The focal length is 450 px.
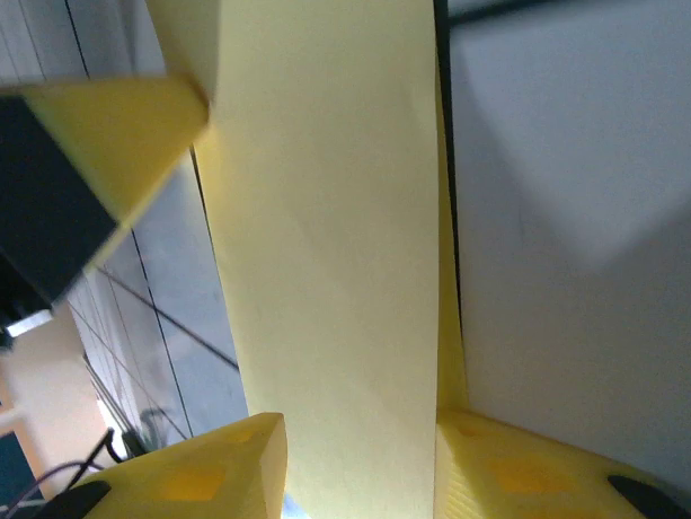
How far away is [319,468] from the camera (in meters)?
0.145

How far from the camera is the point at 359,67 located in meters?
0.081

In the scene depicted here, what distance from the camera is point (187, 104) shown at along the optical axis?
0.399ft

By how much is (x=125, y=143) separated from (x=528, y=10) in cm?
9.4

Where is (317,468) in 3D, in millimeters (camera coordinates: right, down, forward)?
(-9, 70, 147)

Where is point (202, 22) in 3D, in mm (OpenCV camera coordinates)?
(-37, -61, 115)

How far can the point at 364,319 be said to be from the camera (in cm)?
10.2

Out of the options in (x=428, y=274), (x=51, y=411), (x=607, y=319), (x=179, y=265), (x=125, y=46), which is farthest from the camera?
(x=51, y=411)

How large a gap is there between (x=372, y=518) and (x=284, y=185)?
3.86 inches

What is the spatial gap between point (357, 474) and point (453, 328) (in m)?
0.067

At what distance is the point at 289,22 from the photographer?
91 mm

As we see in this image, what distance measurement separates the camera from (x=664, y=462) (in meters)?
0.061

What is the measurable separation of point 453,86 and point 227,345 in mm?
140

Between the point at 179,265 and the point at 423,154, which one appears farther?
the point at 179,265

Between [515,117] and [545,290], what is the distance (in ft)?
0.084

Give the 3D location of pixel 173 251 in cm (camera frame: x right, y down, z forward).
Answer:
(-7.4, -0.4, 19.1)

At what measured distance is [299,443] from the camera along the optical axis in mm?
151

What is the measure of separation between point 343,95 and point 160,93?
5.8cm

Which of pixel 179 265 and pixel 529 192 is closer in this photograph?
pixel 529 192

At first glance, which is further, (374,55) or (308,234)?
(308,234)

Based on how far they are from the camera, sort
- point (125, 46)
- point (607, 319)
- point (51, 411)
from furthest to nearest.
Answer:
point (51, 411) > point (125, 46) > point (607, 319)

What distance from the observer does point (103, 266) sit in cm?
32.1

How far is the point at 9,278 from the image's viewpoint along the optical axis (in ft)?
0.410
